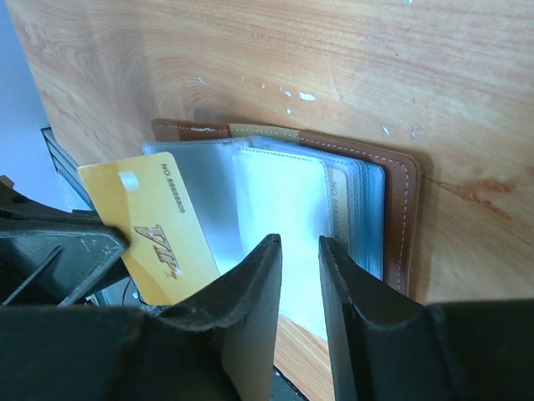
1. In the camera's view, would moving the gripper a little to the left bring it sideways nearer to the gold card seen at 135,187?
yes
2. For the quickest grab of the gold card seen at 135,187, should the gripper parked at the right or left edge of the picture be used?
left
